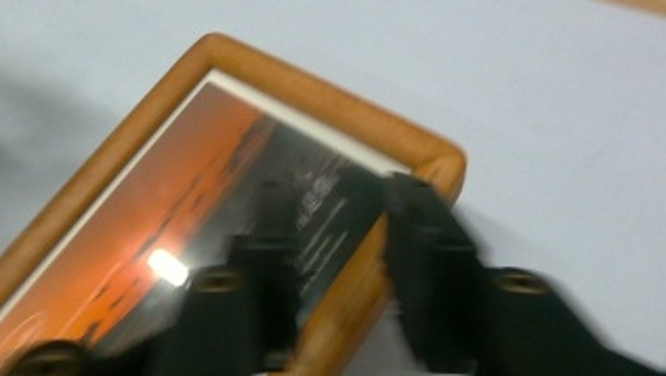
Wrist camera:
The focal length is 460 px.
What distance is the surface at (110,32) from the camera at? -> The camera is 29.5 centimeters from the surface at (110,32).
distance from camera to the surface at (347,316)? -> Depth: 12.8 centimeters.
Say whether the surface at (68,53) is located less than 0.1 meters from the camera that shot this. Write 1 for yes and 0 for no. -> 0
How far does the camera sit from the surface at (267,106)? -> Close to 16.7 centimeters.
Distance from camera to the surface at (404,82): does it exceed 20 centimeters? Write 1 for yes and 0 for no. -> 1
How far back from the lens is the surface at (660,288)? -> 18.1 centimeters, roughly.
